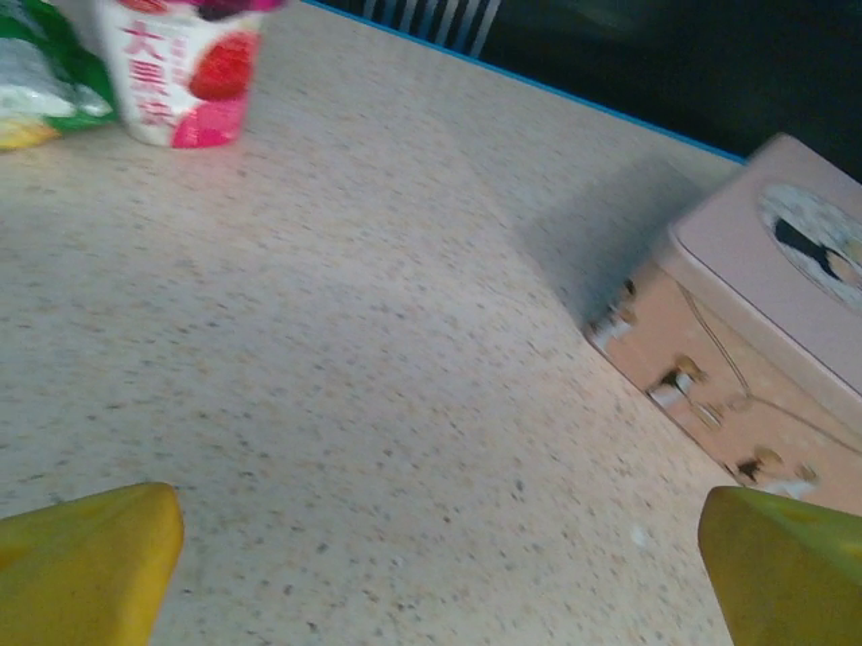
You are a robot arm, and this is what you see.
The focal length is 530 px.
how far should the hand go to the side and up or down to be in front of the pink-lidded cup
128 millimetres left, 73 millimetres up.
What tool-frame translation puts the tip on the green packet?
196 millimetres left, 60 millimetres up, 218 millimetres forward.
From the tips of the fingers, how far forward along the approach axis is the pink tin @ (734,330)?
Approx. 159 millimetres.
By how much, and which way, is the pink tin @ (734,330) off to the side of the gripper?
144 millimetres right.
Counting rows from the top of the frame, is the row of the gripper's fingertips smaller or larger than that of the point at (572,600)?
Smaller.
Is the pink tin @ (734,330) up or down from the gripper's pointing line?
Down.
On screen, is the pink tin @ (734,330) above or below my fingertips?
Above.
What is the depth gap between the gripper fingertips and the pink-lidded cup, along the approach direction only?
Approx. 216 millimetres.
